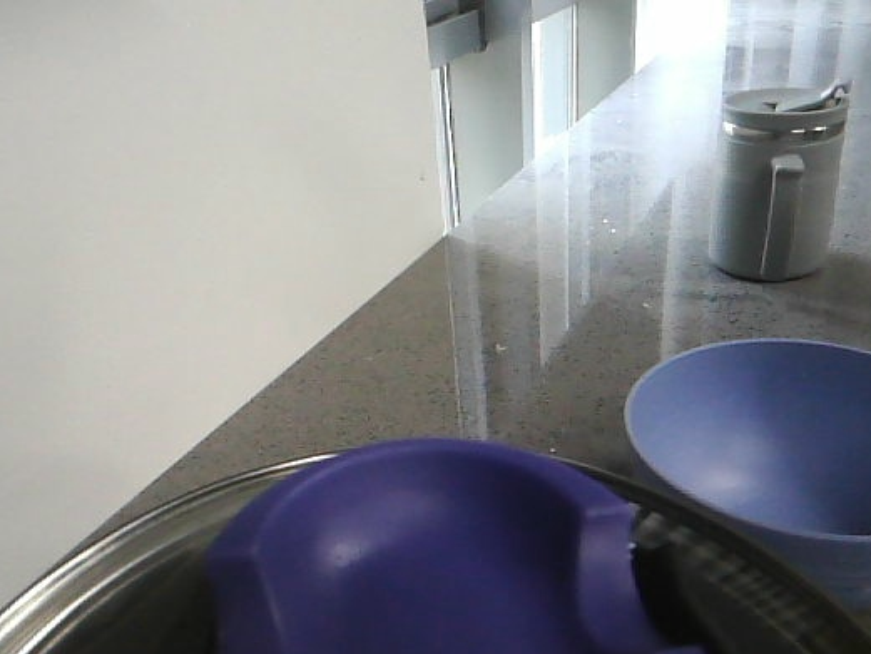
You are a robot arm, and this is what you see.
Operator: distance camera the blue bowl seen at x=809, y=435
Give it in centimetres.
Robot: 42.7
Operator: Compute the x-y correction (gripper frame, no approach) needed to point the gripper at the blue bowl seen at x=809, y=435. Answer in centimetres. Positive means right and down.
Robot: [+19.3, +11.0]
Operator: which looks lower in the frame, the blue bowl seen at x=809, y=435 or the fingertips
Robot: the fingertips
